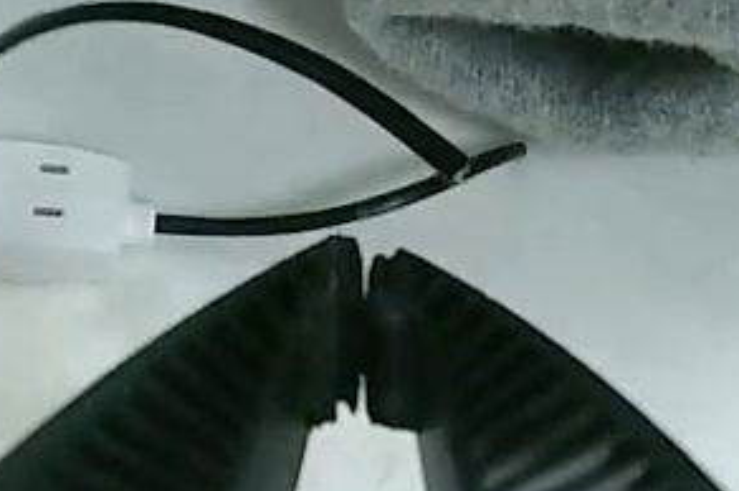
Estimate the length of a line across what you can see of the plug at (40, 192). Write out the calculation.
Real size ≈ 3.3 cm
Edge pixels: (16, 278), (54, 144)
Size in the image = √((54 - 16)² + (278 - 144)²) = 139 px
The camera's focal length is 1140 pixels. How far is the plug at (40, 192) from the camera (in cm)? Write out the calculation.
Distance from the camera = focal length × real size / size in the image = 1140 × 3.3 / 139 = 27.1 cm
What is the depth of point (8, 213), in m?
0.263
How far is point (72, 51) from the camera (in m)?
0.317
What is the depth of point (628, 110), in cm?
30.4
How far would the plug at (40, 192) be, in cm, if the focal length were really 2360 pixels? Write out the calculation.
Distance from the camera = focal length × real size / size in the image = 2360 × 3.3 / 139 = 56.0 cm
